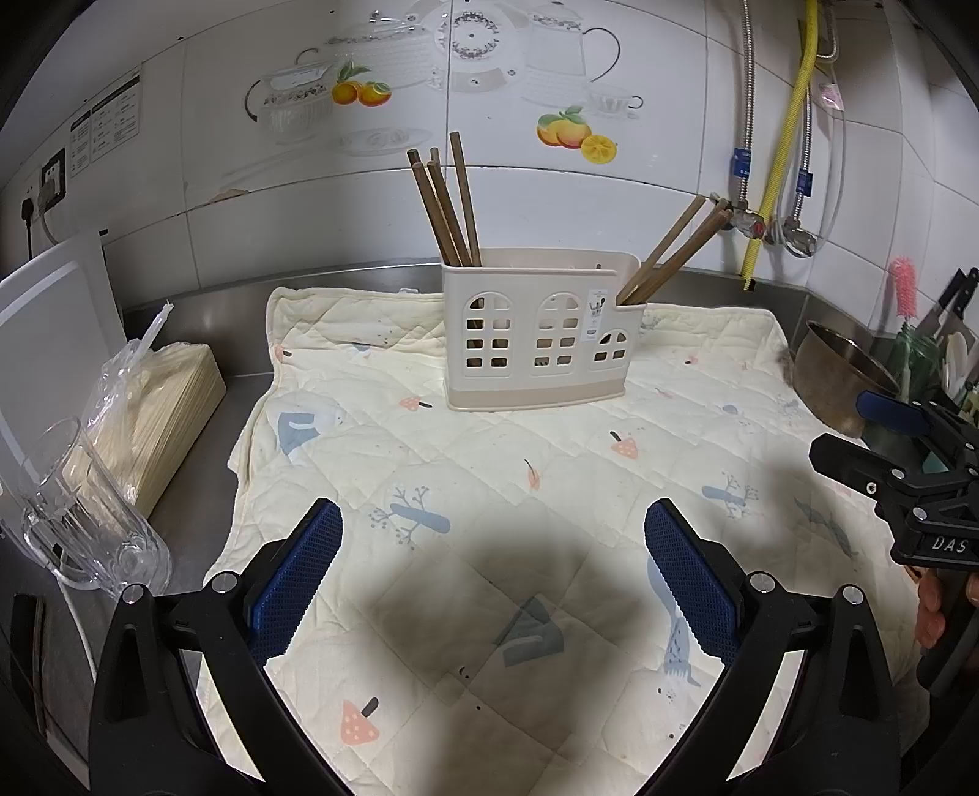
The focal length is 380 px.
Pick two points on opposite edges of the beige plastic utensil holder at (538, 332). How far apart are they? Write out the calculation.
Actual size ≈ 15.6 cm
Opposite edges: (542, 248), (546, 406)
Apparent size = √((546 - 542)² + (406 - 248)²) = 158 px
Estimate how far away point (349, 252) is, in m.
0.392
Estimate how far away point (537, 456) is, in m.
0.318
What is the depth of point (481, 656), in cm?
17.8
